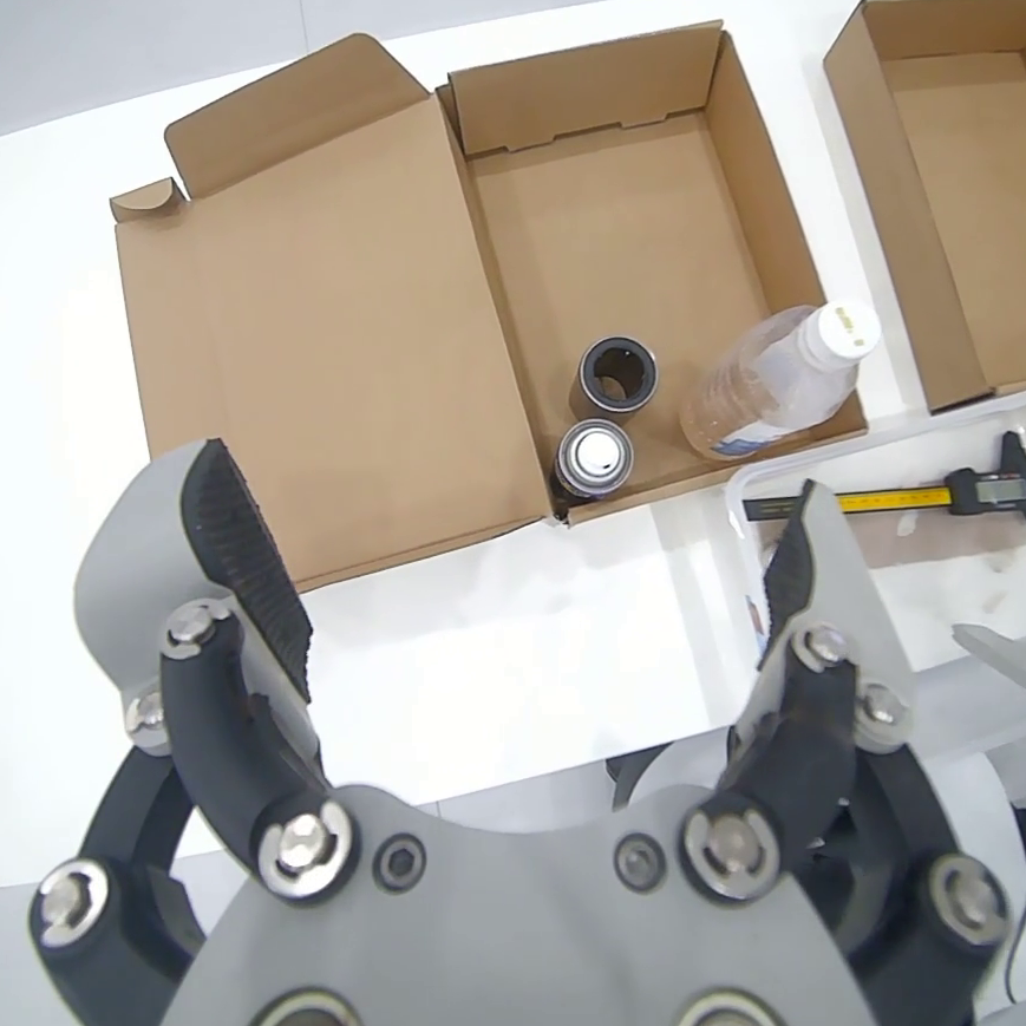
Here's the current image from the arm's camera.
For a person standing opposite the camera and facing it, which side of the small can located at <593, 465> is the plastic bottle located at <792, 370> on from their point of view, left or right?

left

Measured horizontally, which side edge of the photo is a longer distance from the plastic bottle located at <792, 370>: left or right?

left

